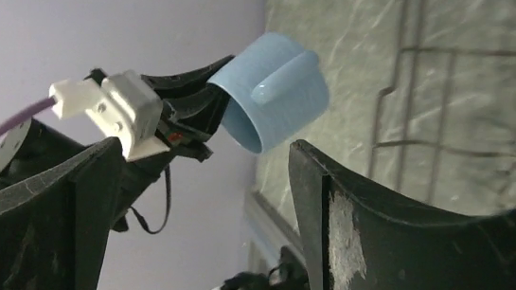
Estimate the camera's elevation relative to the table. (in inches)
13.0 inches
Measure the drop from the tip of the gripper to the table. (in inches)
11.2 inches
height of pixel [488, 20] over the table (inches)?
0.0 inches
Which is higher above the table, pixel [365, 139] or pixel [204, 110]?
pixel [204, 110]
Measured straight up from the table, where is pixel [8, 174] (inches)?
15.6 inches
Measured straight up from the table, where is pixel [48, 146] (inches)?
14.4 inches
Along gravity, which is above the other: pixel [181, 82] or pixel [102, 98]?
pixel [102, 98]
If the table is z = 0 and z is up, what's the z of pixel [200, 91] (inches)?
9.2 inches
